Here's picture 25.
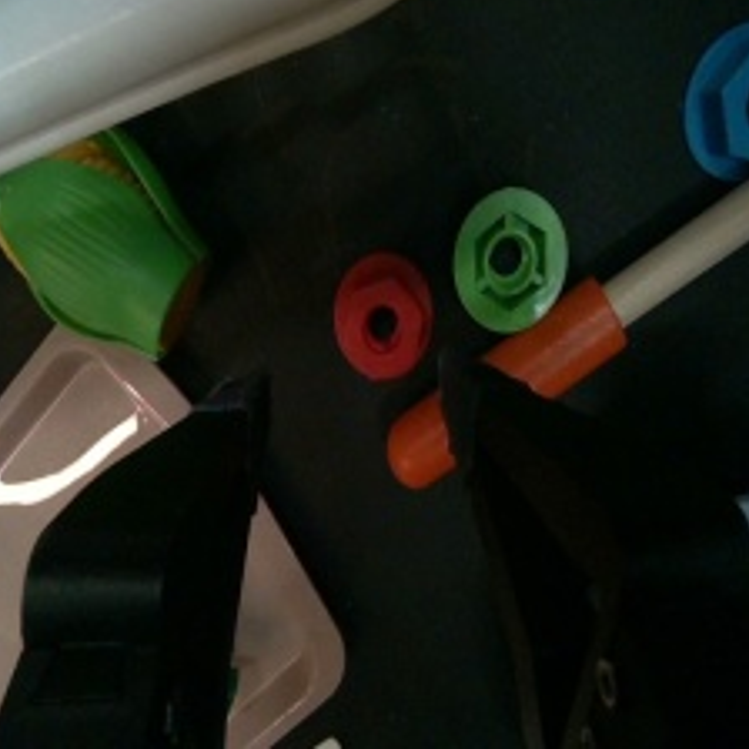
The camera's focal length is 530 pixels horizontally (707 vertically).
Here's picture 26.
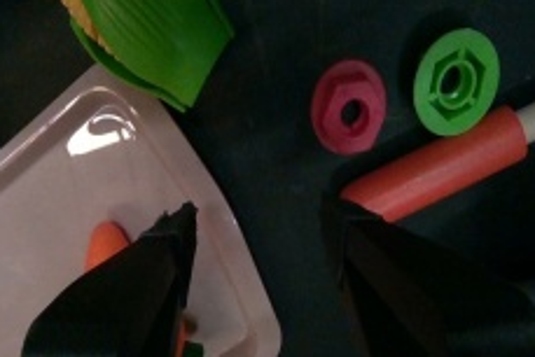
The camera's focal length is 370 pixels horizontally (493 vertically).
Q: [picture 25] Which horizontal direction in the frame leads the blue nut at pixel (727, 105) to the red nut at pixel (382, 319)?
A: left
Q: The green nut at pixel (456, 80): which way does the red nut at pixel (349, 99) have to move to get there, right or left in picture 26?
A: right
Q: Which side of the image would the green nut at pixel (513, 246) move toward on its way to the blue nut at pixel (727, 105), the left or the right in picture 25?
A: right
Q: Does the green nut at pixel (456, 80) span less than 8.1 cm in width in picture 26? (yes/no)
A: yes
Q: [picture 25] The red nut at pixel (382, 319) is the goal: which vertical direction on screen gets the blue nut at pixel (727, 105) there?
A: down
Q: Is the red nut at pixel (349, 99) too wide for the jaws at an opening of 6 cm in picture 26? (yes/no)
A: no
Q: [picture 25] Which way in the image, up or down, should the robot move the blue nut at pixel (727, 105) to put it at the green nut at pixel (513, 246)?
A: down
